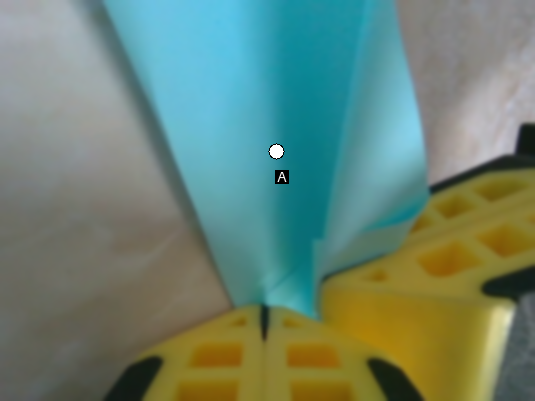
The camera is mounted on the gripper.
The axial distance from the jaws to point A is 1.6 cm.
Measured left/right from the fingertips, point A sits 0.3 cm right.
